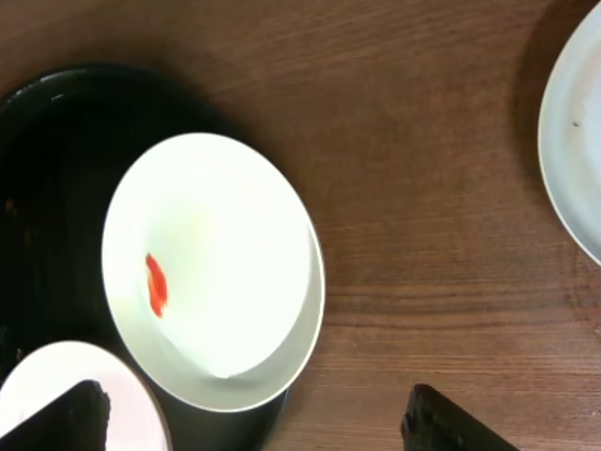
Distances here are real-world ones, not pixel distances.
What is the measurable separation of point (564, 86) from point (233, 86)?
204 millimetres

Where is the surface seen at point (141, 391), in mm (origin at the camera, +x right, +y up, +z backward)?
(-126, -132, -374)

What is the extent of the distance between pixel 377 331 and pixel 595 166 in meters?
0.156

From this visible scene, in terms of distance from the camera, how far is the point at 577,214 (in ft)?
0.915

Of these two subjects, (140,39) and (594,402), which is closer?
(594,402)

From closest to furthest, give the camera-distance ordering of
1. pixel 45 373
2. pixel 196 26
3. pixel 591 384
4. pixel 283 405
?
pixel 591 384 < pixel 283 405 < pixel 196 26 < pixel 45 373

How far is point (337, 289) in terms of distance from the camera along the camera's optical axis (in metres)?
0.332

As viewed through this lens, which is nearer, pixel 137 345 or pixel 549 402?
pixel 549 402

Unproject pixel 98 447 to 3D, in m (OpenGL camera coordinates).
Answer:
(-0.039, -0.042, -0.089)

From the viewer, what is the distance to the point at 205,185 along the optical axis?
341 millimetres

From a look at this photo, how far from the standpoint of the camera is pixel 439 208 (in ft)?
1.018

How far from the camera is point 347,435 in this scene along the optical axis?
0.335 metres

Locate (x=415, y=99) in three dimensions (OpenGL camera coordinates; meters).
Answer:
(0.071, 0.078, -0.312)

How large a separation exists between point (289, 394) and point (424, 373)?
3.72 inches

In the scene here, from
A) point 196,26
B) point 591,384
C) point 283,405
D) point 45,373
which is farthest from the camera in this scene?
point 45,373

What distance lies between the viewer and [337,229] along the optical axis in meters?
0.330

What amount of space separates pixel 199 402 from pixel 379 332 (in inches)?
5.09

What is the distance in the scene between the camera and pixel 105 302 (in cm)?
39.1

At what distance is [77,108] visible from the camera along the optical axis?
0.386m

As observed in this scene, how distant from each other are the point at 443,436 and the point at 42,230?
0.415 m

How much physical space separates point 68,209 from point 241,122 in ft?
0.569

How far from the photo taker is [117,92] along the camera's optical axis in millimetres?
365

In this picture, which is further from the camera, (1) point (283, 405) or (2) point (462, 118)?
(1) point (283, 405)
